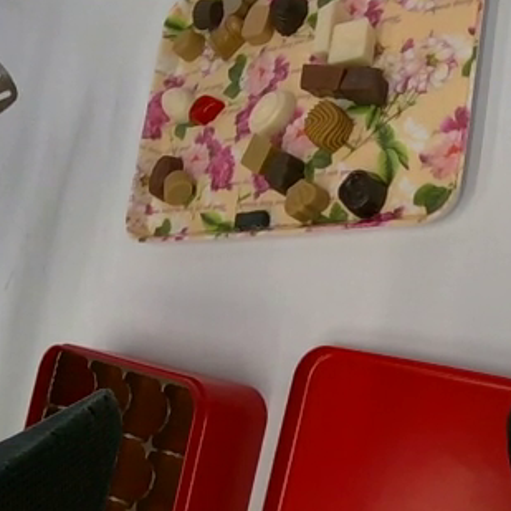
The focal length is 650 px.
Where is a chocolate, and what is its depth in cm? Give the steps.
Location: (323, 123)
Edges: (311, 109), (344, 142)
Size in the image = sqrt((344 - 311)^2 + (142 - 109)^2) = 47 px
Physical size ≈ 3.0 cm
Distance = focal length * physical size / size in the image = 650 * 3.0 / 47 = 41.5 cm
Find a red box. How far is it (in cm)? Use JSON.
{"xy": [217, 482], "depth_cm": 38.8}
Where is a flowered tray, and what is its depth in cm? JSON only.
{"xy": [445, 103], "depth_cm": 37.6}
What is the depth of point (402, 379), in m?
0.362
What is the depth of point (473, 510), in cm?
32.5
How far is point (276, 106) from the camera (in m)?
0.442
